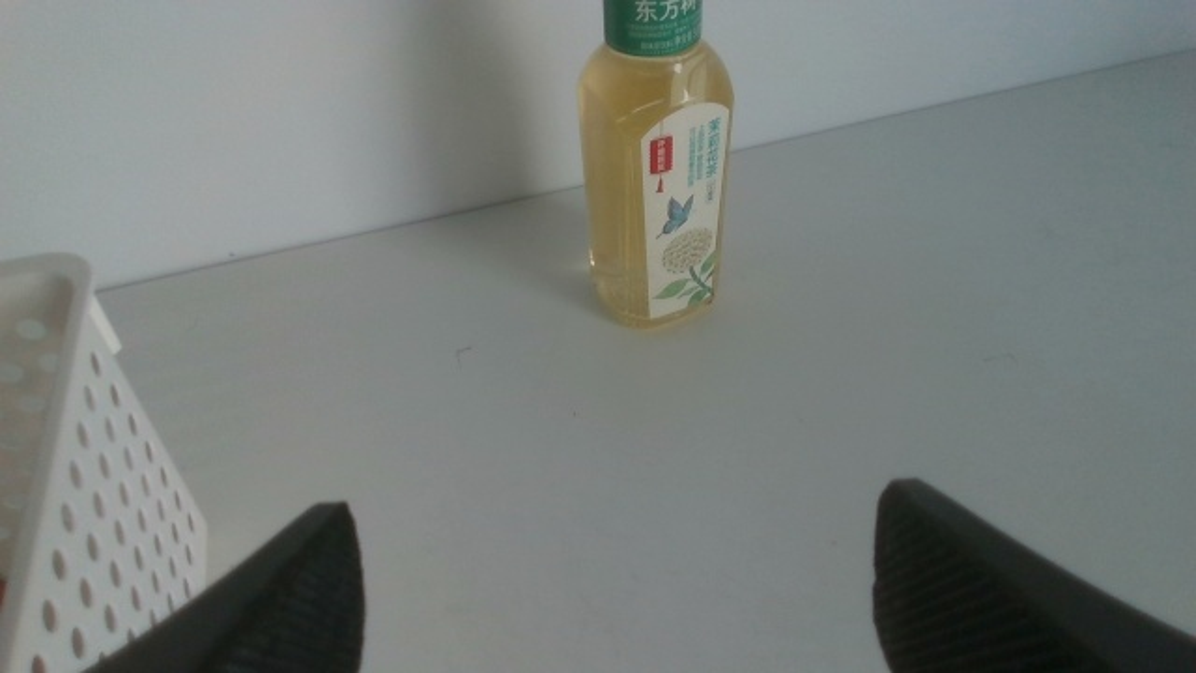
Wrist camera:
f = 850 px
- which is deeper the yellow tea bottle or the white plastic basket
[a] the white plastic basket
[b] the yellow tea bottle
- [b] the yellow tea bottle
